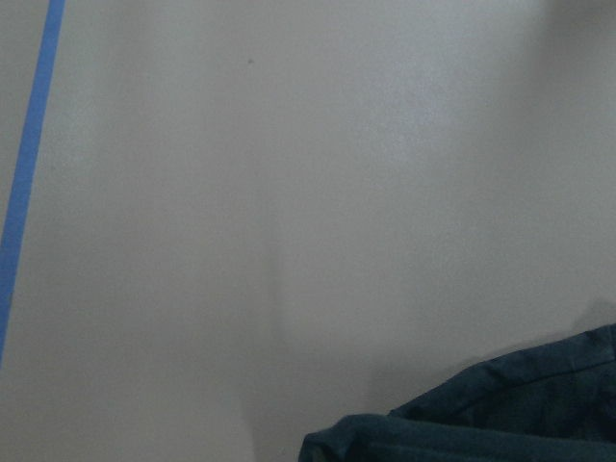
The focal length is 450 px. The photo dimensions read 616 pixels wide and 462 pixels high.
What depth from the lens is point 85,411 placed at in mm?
205

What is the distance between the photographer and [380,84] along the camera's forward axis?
0.932ft

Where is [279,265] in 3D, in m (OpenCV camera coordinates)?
(-0.015, 0.017, 0.237)

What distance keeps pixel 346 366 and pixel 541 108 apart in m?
0.209

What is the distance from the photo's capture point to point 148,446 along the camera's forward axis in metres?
0.203

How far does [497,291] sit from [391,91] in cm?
13.7

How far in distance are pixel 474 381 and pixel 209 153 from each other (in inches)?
7.25

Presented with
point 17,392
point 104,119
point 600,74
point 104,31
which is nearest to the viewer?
point 17,392

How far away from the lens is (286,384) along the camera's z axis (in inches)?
8.55

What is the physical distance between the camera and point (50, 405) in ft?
0.671

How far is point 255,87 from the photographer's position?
274 millimetres

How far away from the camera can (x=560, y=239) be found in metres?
0.259

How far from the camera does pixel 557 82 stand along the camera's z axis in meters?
0.298

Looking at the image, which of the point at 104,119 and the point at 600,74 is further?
the point at 600,74

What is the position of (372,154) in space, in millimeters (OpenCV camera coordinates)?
(38, -47, 266)

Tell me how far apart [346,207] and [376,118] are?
0.063 metres

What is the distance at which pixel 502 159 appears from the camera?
27.3 centimetres

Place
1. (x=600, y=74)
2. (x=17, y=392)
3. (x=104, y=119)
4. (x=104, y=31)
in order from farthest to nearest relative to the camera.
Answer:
(x=600, y=74)
(x=104, y=31)
(x=104, y=119)
(x=17, y=392)

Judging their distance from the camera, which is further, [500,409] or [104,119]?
[104,119]

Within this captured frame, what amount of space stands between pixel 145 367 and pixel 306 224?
0.354 ft

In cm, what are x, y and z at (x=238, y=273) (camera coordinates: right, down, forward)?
(-3.7, 2.1, 23.3)

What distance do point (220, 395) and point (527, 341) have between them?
6.31 inches

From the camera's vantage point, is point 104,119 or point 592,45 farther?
point 592,45
